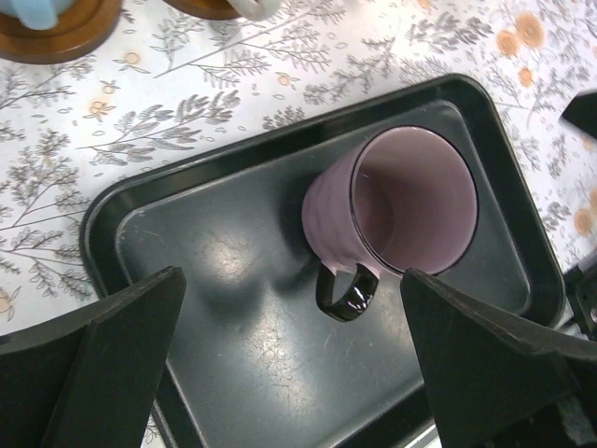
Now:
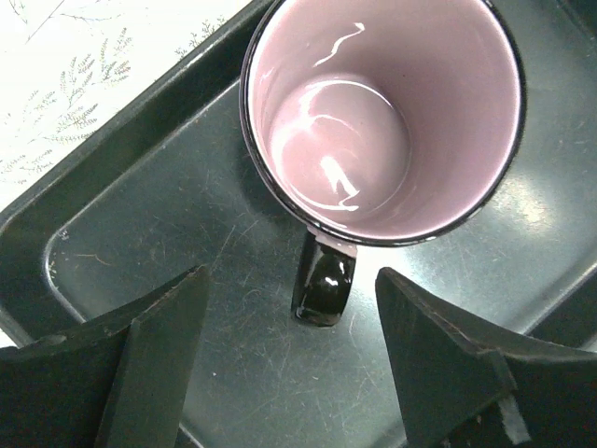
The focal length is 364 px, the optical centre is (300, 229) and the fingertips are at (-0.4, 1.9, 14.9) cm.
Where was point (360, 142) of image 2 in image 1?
[366, 214]
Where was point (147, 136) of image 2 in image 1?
[234, 166]
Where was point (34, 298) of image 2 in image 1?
[105, 254]
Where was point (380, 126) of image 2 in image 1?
[377, 211]
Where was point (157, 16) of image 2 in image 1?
[260, 91]
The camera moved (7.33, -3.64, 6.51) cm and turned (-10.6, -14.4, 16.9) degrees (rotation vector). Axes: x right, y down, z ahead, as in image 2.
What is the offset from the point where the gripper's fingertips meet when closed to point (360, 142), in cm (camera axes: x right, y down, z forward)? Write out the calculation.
In image 1: (366, 214)
Lens distortion: small
Corrected for the turn = (366, 214) rotated by (10.6, 14.4, -16.9) degrees = (451, 106)
Parallax in x = 451 - 360 = 91 px
Pixels from centre = 451 - 300 = 151 px
Depth = (focal length × move right - pixels from centre × move ahead) / parallax = (364 × 7.33 - 151 × 6.51) / 91 = (2668.12 - 983.01) / 91 = 1685.11 / 91 = 18.5 cm
Right of the camera = (x - centre x) × depth / focal length = (360 - 300) × 18.5 / 364 = 3.0 cm
Down from the camera = (y - centre y) × depth / focal length = (142 - 229) × 18.5 / 364 = -4.4 cm
Offset = (right, down, depth) - fingertips = (3.0, -4.4, 18.5) - (-0.4, 1.9, 14.9) = (3.4, -6.3, 3.6) cm
Between the fingers? no
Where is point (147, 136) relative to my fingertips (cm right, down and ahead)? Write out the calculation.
In image 1: (234, 166)
Lens distortion: small
Corrected for the turn = (234, 166) rotated by (10.6, 14.4, -16.9) degrees = (298, 106)
Parallax in x = 298 - 147 = 151 px
Pixels from centre = 298 - 300 = -2 px
Depth = (focal length × move right - pixels from centre × move ahead) / parallax = (364 × 7.33 - (-2) × 6.51) / 151 = (2668.12 - (-13.02)) / 151 = 2681.14 / 151 = 17.8 cm
Right of the camera = (x - centre x) × depth / focal length = (147 - 300) × 17.8 / 364 = -7.5 cm
Down from the camera = (y - centre y) × depth / focal length = (136 - 229) × 17.8 / 364 = -4.5 cm
Offset = (right, down, depth) - fingertips = (-7.5, -4.5, 17.8) - (-0.4, 1.9, 14.9) = (-7.1, -6.4, 2.9) cm
Between the fingers? no
